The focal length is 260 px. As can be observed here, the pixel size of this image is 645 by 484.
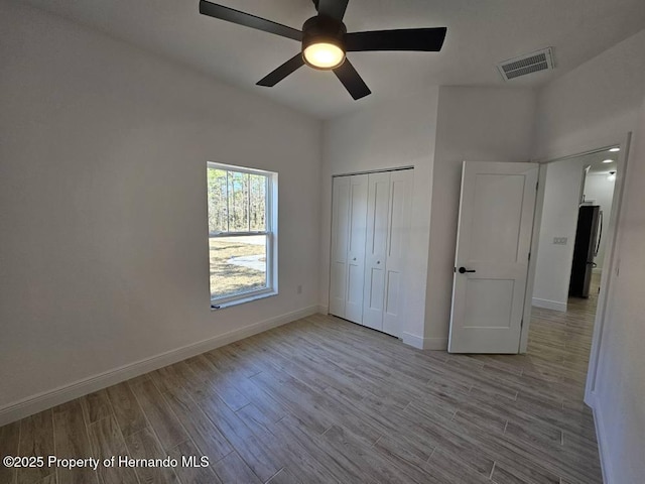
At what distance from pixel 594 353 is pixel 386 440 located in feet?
6.16

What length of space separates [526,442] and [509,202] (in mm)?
2102

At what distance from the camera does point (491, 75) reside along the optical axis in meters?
2.46

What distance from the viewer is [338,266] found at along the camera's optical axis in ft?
12.6

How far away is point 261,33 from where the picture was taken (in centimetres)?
197

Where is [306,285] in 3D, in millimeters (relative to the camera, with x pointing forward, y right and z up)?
(3871, -235, -659)

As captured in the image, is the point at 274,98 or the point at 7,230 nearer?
the point at 7,230

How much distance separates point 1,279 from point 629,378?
3.88 metres

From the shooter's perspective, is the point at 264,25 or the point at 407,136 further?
the point at 407,136

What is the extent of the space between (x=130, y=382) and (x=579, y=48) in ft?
15.3

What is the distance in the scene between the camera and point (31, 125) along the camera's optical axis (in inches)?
70.8

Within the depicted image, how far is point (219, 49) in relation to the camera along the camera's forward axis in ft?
7.20

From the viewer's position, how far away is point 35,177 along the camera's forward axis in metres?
1.83

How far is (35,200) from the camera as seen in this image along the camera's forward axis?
1.84 metres

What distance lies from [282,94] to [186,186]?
1.52 meters

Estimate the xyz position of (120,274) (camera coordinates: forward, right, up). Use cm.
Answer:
(223, -175, -28)

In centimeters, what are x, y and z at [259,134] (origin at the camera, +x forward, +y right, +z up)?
(308, -75, 128)

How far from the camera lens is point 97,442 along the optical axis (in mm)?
1686

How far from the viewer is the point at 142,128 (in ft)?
7.40

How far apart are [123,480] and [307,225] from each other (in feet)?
9.71

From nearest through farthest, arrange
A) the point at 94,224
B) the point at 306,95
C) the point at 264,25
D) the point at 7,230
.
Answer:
the point at 264,25, the point at 7,230, the point at 94,224, the point at 306,95

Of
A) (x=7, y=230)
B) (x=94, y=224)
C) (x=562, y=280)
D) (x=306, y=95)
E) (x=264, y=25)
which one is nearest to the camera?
(x=264, y=25)

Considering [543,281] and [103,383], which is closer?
[103,383]
